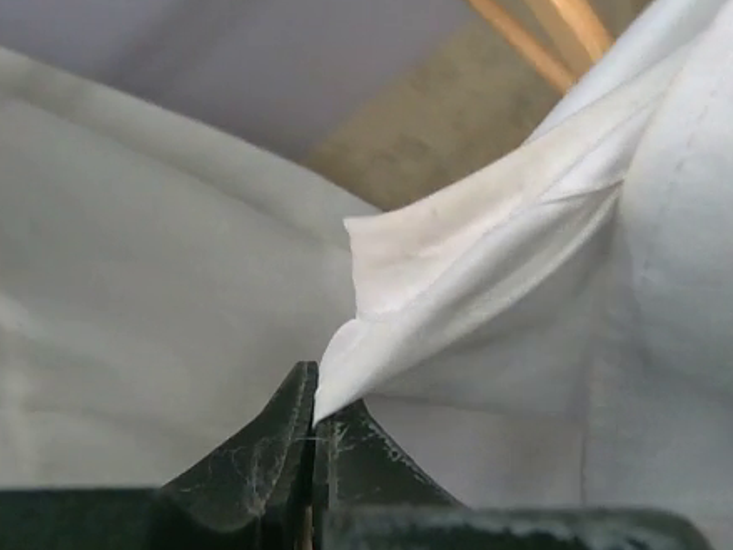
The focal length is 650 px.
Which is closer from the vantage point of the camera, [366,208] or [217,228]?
[217,228]

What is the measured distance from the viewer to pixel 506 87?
74.0 cm

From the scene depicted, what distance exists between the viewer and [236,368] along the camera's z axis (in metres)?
0.494

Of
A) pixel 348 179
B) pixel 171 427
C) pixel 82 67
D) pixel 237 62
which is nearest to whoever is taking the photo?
pixel 171 427

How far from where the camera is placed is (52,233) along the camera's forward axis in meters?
0.411

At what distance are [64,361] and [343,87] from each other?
532mm

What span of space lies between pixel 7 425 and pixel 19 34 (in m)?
0.410

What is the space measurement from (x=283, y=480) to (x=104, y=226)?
1.387 feet

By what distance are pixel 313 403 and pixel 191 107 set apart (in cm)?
64.7

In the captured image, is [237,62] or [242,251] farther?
[237,62]

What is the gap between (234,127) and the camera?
74.7 cm

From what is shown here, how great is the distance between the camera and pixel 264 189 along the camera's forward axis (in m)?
0.640

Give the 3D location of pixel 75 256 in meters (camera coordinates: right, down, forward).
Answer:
(-0.188, -0.012, 0.415)

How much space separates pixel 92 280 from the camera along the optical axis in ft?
1.354

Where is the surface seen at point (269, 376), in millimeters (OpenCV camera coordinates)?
(-78, 82, 525)

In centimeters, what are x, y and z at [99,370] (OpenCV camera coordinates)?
(-15.3, 5.4, 36.8)

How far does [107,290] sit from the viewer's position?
1.376 ft

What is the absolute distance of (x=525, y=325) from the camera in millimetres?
142

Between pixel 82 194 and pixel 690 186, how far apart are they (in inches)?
16.58

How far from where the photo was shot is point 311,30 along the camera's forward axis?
0.709m

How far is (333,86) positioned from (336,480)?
74.0cm

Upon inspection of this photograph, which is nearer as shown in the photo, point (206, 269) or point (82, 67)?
point (206, 269)

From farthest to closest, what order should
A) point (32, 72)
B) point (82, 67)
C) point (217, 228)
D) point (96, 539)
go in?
point (82, 67) > point (217, 228) > point (32, 72) > point (96, 539)
